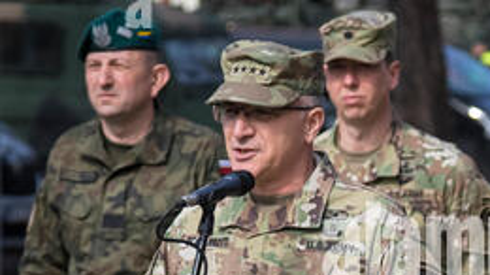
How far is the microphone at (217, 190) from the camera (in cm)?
853.5
